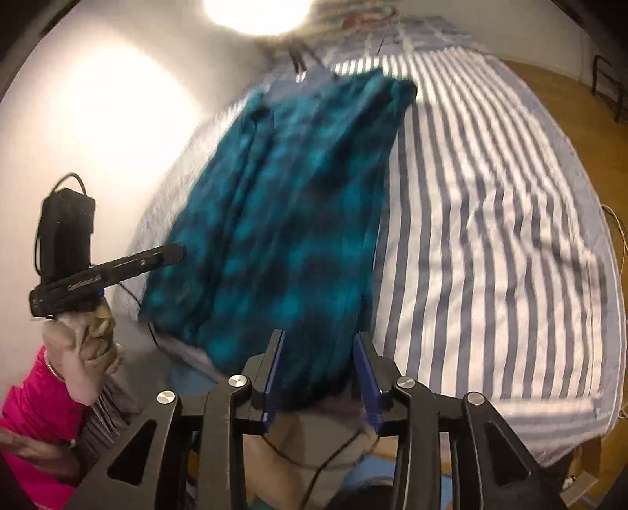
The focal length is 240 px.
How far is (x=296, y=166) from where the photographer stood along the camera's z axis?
31.1cm

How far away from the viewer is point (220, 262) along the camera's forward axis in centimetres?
29.1

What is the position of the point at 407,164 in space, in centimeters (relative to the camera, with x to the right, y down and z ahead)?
(10.5, -11.8, 23.8)

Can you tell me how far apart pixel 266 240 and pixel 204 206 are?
154 millimetres

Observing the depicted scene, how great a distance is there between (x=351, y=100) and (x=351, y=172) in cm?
20.3

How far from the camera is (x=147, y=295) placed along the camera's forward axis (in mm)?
299

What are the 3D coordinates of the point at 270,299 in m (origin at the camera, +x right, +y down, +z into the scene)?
(-0.041, 0.028, 0.228)

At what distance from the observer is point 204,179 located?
396 millimetres

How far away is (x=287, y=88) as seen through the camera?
480 mm

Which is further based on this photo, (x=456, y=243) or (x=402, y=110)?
(x=402, y=110)

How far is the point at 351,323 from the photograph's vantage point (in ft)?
0.625

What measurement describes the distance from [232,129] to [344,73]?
31.0 cm

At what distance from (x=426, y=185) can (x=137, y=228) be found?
27.82 inches

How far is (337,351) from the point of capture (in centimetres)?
18.5

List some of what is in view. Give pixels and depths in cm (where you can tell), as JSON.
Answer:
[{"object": "garment", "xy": [282, 219], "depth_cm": 26.0}, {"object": "bright pink sleeve", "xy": [35, 412]}]

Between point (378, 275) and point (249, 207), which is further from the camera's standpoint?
point (249, 207)

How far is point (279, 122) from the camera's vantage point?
0.392m
